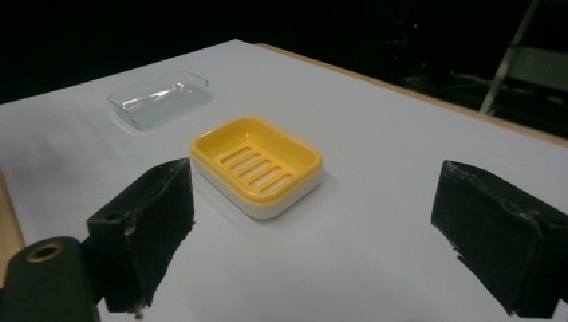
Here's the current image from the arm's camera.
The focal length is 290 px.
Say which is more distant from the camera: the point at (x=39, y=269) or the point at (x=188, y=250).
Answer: the point at (x=188, y=250)
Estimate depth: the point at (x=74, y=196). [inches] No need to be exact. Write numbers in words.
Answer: twelve inches
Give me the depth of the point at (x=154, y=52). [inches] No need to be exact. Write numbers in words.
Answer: thirty-three inches
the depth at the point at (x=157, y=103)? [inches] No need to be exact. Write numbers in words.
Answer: eighteen inches
